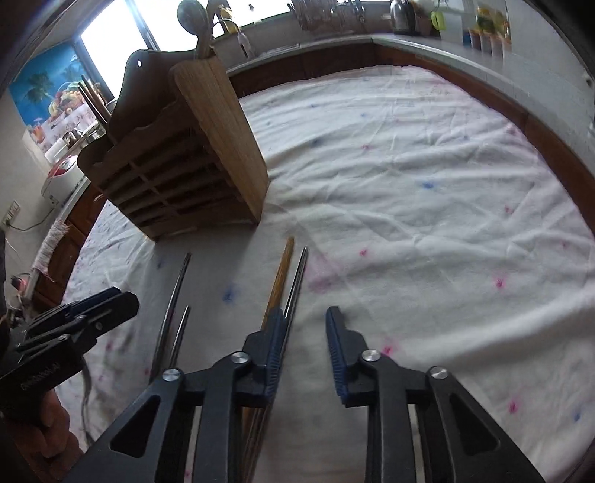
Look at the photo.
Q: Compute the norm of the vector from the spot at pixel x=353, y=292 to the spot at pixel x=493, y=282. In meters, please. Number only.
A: 0.091
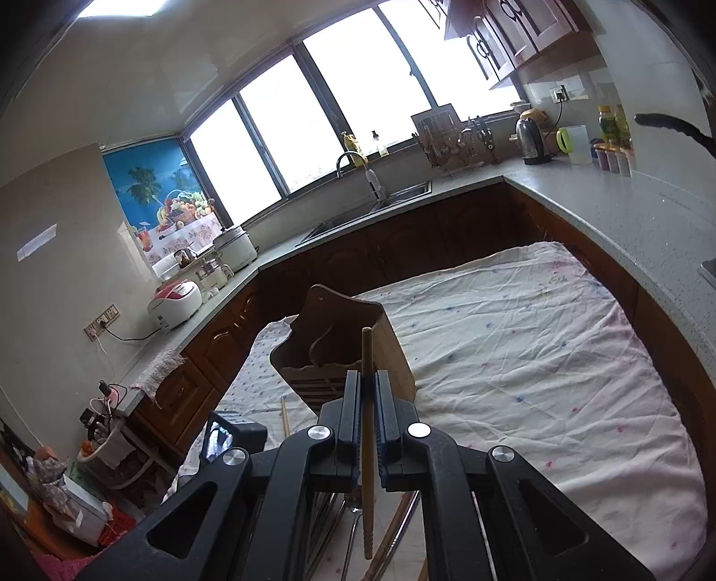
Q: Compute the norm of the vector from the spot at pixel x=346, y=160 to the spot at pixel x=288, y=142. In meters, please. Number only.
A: 0.556
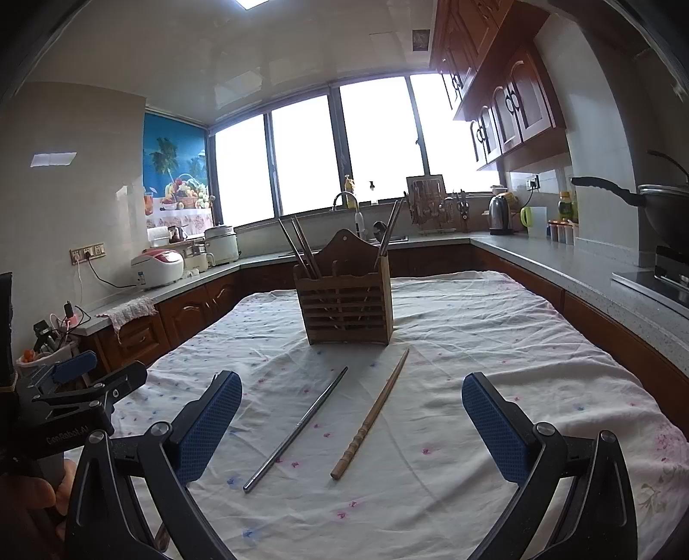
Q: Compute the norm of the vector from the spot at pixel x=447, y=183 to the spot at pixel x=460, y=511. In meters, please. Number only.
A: 2.182
